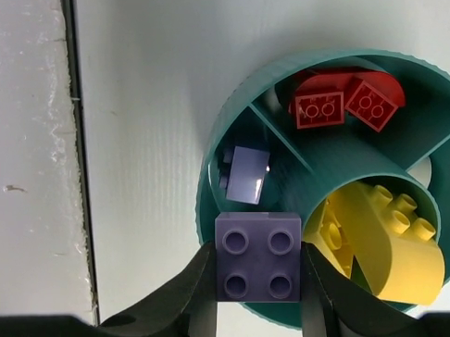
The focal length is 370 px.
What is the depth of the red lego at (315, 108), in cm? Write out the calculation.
Actual size ≈ 2.4 cm
Opposite edges: (293, 111), (342, 106)
Apparent size = sqrt((342 - 293)^2 + (111 - 106)^2) = 49 px
Depth = focal length * actual size / apparent size = 370 * 2.4 / 49 = 18.1 cm
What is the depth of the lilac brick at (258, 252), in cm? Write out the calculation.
Actual size ≈ 3.2 cm
Opposite edges: (258, 212), (258, 301)
Apparent size = 301 - 212 = 89 px
Depth = focal length * actual size / apparent size = 370 * 3.2 / 89 = 13.3 cm
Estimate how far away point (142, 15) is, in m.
0.210
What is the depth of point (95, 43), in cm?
21.3
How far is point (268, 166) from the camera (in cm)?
20.1
